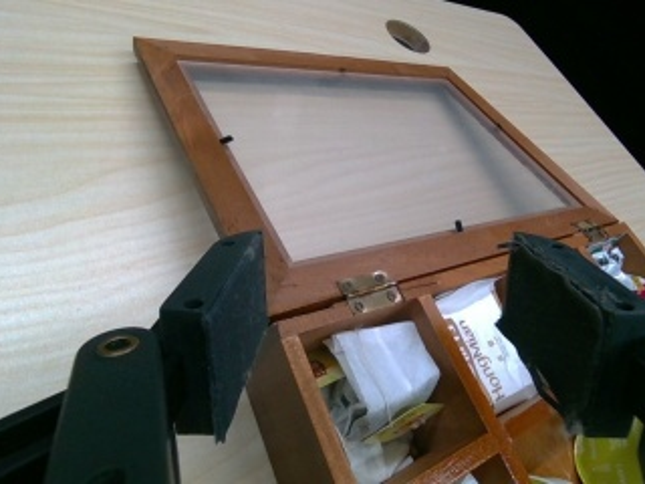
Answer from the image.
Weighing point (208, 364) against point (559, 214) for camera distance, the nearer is point (208, 364).
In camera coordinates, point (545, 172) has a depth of 30 cm.
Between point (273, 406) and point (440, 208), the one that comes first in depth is point (273, 406).
